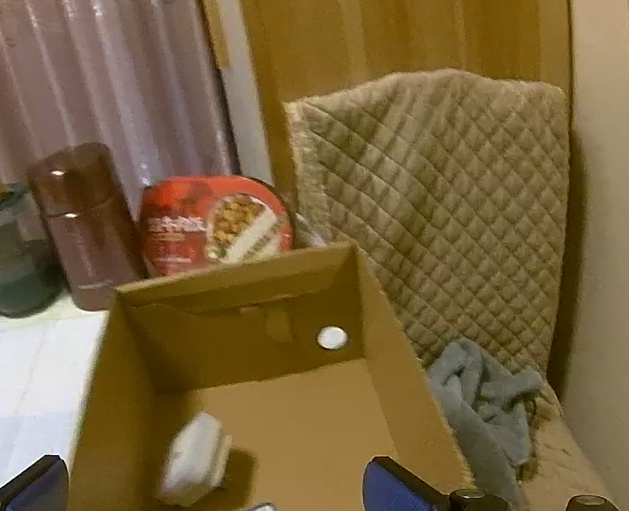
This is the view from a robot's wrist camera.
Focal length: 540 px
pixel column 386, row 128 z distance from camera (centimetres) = 72
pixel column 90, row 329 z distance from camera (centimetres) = 63
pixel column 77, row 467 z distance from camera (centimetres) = 28
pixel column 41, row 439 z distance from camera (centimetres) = 47
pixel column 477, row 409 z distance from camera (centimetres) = 74
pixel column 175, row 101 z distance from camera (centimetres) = 151
